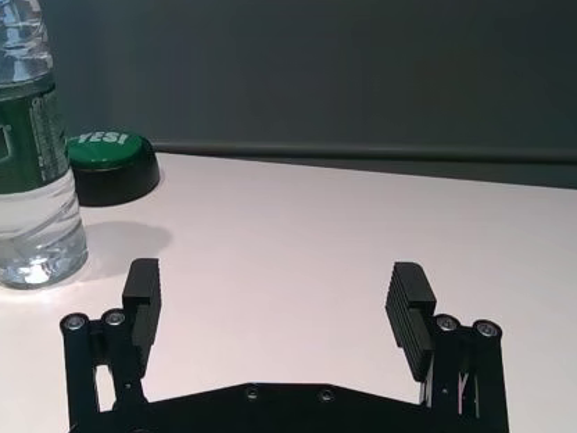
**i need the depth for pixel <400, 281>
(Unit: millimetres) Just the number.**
172

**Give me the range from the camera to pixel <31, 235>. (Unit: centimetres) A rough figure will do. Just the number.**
30

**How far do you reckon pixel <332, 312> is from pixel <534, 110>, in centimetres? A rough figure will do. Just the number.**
84

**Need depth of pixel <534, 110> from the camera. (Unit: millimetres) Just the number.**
1013

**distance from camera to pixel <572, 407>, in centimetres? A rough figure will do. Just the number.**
27

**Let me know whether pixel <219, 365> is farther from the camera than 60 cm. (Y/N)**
N

